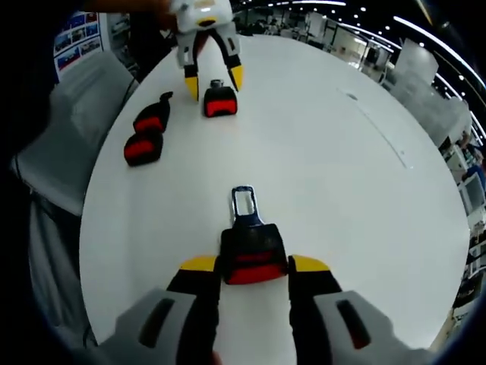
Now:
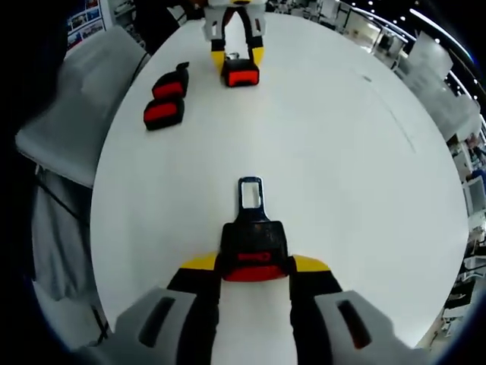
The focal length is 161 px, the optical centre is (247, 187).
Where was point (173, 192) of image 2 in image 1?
[152, 231]
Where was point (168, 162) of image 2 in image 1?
[147, 200]
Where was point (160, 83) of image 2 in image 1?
[141, 116]
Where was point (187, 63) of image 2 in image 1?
[171, 93]
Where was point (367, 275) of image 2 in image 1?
hidden
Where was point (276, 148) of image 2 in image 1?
[254, 182]
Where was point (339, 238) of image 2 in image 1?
hidden
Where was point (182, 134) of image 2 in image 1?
[161, 171]
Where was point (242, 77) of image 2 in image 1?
[220, 107]
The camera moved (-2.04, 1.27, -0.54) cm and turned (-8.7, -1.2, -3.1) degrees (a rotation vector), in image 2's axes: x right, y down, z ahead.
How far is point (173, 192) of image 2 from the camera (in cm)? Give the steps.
Same point in image 1: (152, 231)
Lens distortion: too large to triangulate
Estimated depth ≈ 14.9 cm
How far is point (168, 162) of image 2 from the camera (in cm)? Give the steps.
Same point in image 1: (147, 200)
Lens distortion: too large to triangulate
Estimated depth ≈ 16.1 cm
